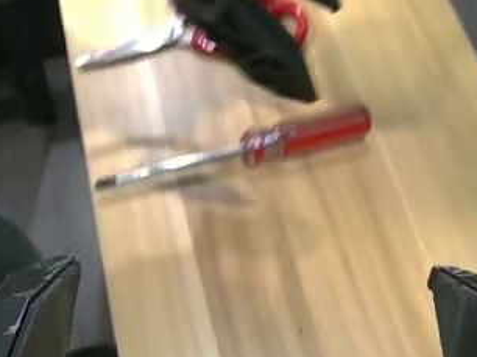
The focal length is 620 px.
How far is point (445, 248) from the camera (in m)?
0.382
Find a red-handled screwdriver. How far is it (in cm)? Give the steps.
Pixel: (289, 139)
Opposite edges: (97, 180), (370, 121)
Size in pixels = sqrt((370 - 97)**2 + (180 - 121)**2) = 279 px
True size ~ 18.0 cm
Distance = focal length * true size / size in pixels = 620 * 18.0 / 279 = 40.0 cm
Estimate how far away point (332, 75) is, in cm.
43.2
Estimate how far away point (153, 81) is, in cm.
41.7
